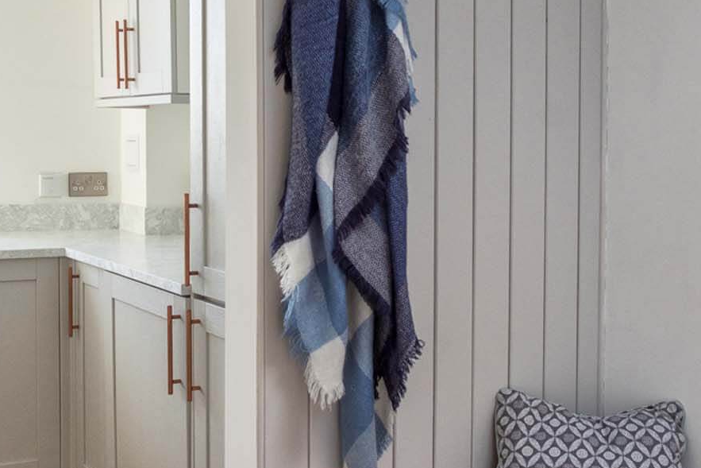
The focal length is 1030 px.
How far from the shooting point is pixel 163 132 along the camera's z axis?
3606 mm

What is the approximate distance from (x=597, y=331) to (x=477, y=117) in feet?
1.73

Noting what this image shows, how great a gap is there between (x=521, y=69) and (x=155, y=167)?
76.8 inches

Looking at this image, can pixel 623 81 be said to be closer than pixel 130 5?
Yes

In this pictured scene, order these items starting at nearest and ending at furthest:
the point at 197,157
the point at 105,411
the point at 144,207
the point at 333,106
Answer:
the point at 333,106 < the point at 197,157 < the point at 105,411 < the point at 144,207

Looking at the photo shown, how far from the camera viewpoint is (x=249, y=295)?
173 centimetres

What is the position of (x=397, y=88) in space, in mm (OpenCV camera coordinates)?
(74, -231, 1635)

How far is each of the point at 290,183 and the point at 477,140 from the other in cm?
42

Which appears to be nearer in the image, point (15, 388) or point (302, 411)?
point (302, 411)

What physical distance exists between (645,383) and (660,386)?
4cm

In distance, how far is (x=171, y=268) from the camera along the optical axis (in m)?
2.65

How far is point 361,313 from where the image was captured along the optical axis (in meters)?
1.71

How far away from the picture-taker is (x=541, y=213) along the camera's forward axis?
1975 millimetres

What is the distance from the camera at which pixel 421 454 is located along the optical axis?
6.12 ft

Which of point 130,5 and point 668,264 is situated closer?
point 668,264

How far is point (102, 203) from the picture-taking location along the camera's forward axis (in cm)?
382

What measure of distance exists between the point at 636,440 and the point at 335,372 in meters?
0.57

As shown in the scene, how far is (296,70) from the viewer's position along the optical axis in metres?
1.63

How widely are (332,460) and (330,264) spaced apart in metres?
0.36

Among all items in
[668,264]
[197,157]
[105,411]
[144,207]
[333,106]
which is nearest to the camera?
[333,106]

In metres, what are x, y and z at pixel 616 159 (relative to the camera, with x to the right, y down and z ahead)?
(0.52, -0.15, 2.03)

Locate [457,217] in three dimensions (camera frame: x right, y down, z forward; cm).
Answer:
(19, -3, 187)

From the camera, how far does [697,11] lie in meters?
1.86
